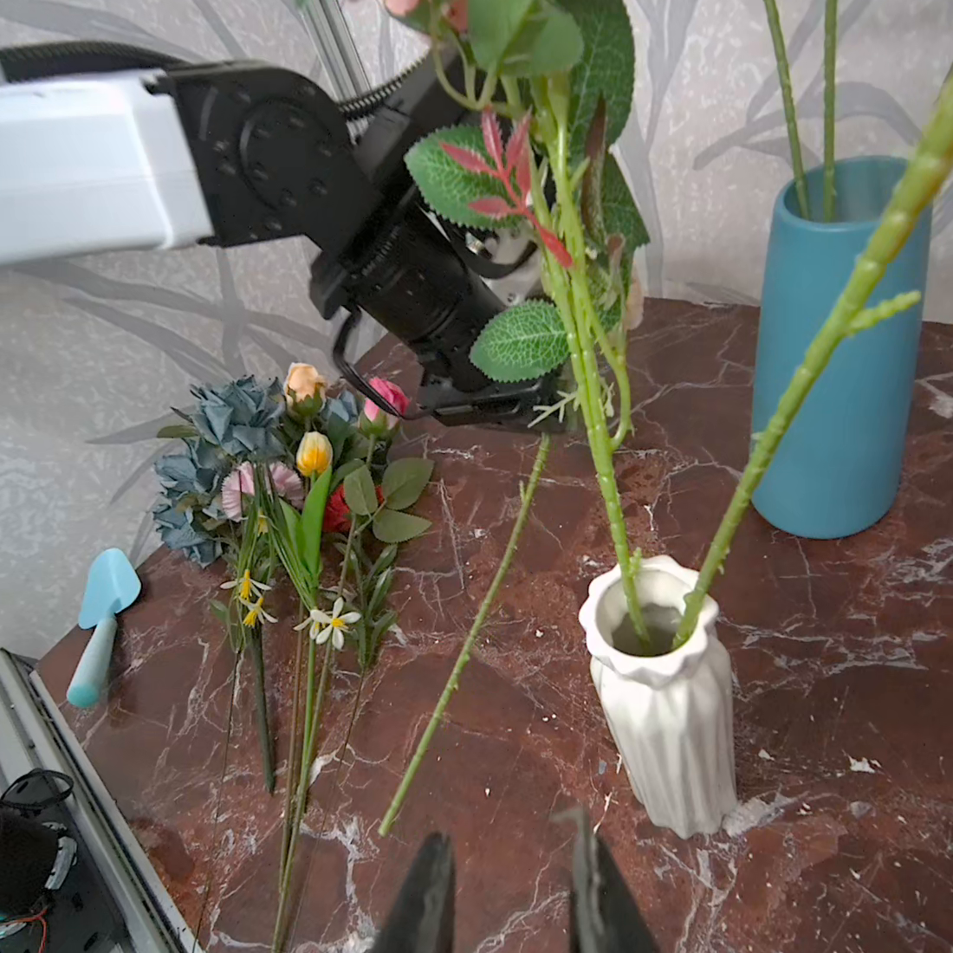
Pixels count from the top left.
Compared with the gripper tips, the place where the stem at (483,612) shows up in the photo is higher.
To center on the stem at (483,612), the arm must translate left.
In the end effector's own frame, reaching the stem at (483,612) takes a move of 0.9 inches to the left, 7.2 inches down and 13.1 inches forward.
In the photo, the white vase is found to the right of the gripper.
